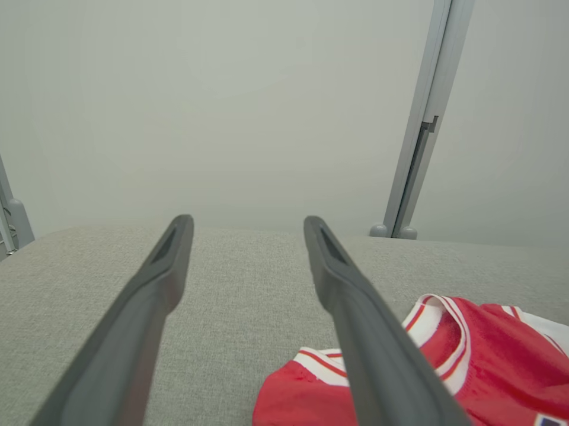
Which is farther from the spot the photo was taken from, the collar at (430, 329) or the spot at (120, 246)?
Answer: The spot at (120, 246)
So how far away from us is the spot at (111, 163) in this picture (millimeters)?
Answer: 652 mm
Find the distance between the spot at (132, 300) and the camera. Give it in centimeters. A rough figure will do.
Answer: 7 cm
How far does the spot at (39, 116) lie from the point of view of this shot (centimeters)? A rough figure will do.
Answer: 60 cm
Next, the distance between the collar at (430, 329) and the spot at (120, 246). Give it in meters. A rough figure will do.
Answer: 0.36 m
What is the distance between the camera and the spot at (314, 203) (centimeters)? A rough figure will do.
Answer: 70 cm
